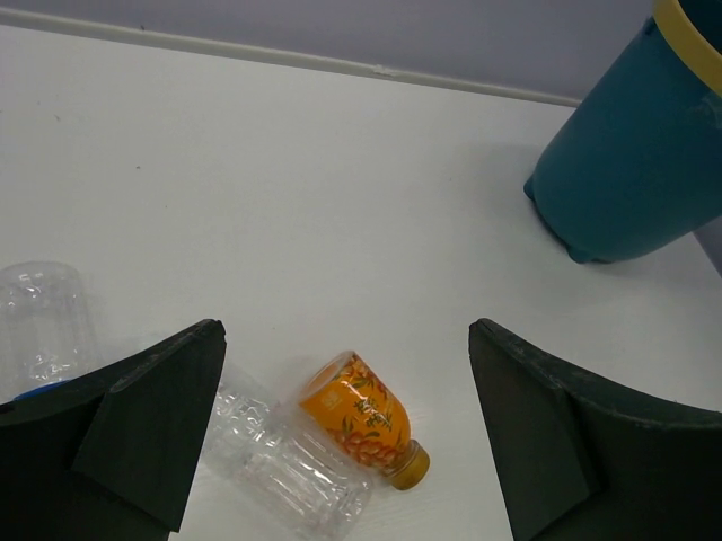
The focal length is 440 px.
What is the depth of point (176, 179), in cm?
46.3
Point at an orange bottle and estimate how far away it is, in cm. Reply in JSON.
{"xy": [344, 397], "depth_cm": 34.2}
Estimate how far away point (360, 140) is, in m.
0.583
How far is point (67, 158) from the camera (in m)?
0.434
